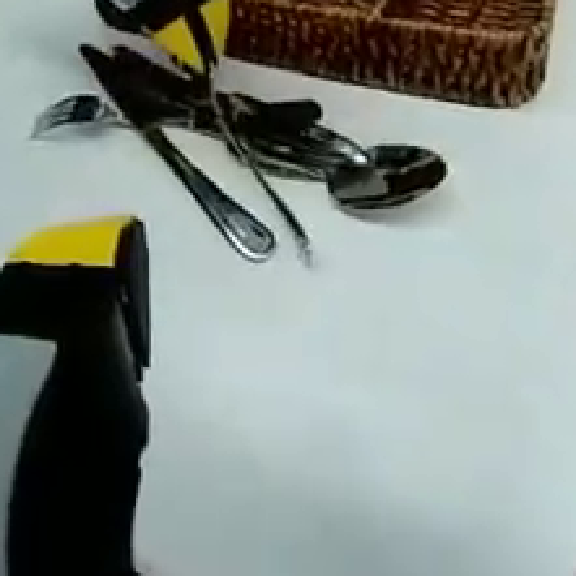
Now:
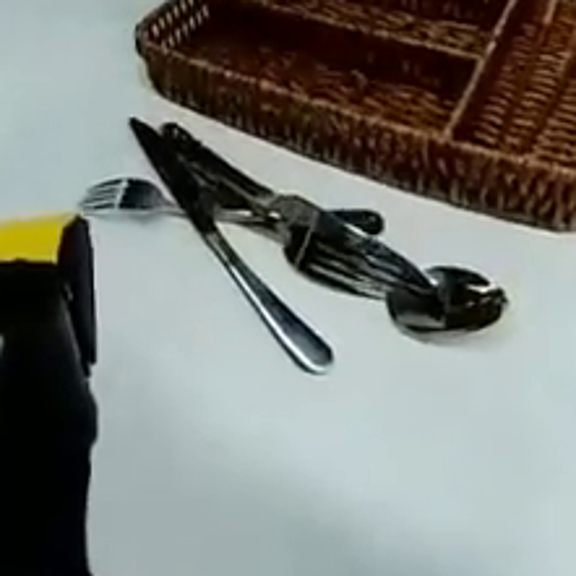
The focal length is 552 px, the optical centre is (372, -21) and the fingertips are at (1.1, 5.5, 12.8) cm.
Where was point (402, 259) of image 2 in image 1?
[342, 139]
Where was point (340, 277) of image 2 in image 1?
[280, 163]
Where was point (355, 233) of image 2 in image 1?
[296, 124]
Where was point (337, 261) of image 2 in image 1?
[277, 149]
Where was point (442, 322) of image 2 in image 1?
[382, 193]
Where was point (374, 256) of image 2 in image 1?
[313, 142]
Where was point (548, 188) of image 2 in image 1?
[480, 57]
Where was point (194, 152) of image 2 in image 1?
[142, 68]
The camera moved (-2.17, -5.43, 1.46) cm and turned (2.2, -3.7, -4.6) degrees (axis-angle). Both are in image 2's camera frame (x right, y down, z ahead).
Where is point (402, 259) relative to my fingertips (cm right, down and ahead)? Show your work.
In image 1: (342, 139)
Lens distortion: too large to triangulate
Depth by eye: about 26.8 cm
Right of the camera: about 1.6 cm
Down from the camera: about 15.0 cm
From the fingertips = (right, down, depth) - fingertips = (1.6, 15.0, 26.8) - (1.1, 5.5, 12.8) = (0.5, 9.5, 14.0) cm
Would the fingertips close on that exact spot? no
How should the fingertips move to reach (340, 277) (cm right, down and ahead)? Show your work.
In image 1: (280, 163)
Lens distortion: too large to triangulate
Depth by eye: about 26.4 cm
Right of the camera: about -1.7 cm
Down from the camera: about 15.9 cm
From the fingertips = (right, down, depth) - fingertips = (-1.7, 15.9, 26.4) - (1.1, 5.5, 12.8) = (-2.8, 10.4, 13.6) cm
Would the fingertips close on that exact spot? no
